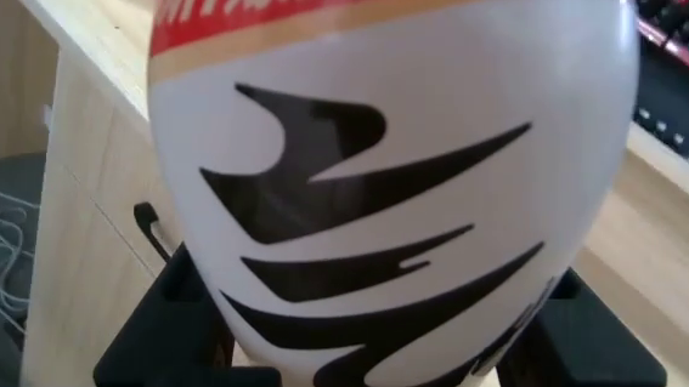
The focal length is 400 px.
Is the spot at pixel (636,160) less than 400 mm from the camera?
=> no
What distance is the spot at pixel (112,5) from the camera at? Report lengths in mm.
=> 425
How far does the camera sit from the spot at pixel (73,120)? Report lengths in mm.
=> 390
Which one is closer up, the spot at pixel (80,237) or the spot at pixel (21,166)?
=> spot at pixel (80,237)
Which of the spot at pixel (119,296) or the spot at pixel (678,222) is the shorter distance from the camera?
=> spot at pixel (119,296)
